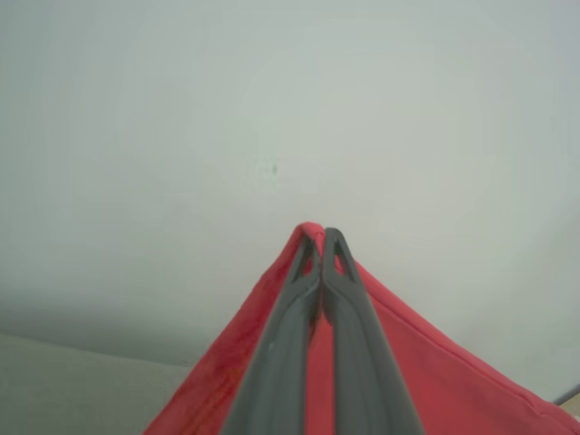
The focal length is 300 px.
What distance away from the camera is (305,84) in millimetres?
344

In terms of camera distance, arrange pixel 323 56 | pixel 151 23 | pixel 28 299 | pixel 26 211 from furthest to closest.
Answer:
pixel 28 299, pixel 26 211, pixel 323 56, pixel 151 23

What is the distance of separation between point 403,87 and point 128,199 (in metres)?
0.37

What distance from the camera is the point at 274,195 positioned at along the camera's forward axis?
1.353 ft

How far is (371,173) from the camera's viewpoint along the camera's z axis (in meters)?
0.42

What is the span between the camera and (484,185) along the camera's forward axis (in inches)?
18.02

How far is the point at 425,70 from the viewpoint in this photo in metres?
0.35

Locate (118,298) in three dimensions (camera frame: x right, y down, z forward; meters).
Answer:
(-0.256, 0.123, 0.456)

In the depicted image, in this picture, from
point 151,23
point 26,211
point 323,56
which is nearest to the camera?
point 151,23

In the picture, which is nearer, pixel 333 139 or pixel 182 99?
pixel 182 99

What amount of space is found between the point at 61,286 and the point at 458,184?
2.006 ft

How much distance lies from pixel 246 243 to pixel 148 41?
265 mm

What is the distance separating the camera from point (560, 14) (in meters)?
0.34

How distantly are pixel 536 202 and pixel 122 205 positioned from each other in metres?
0.67

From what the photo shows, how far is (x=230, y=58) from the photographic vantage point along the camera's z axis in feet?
1.05

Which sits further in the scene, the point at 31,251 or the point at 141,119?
the point at 31,251

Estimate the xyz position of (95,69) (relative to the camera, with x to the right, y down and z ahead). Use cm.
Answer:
(-19.3, -14.8, 31.1)

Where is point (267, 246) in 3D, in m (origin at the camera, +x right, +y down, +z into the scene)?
(-0.032, 0.045, 0.453)

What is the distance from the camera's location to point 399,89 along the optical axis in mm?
359

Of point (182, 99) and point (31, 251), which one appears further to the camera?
point (31, 251)

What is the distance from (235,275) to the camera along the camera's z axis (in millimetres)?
470

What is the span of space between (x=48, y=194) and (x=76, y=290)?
15.2 centimetres

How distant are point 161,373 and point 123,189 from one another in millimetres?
225
